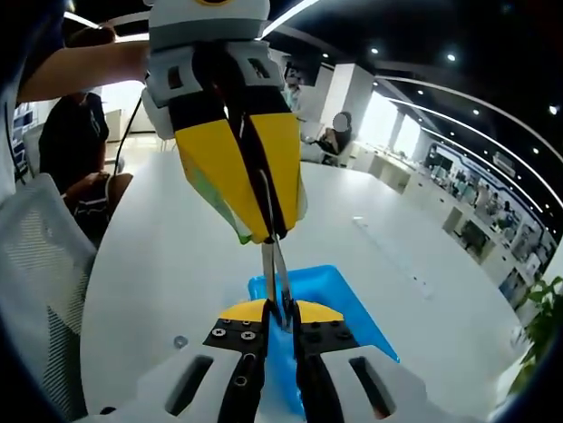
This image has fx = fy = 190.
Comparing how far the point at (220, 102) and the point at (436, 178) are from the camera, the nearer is the point at (220, 102).
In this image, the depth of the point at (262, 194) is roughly 7.5 centimetres.
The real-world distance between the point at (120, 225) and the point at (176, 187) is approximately 18.3 centimetres.
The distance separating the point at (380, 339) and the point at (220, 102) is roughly 25.4 centimetres.
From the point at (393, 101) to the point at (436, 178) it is 231.9 centimetres.
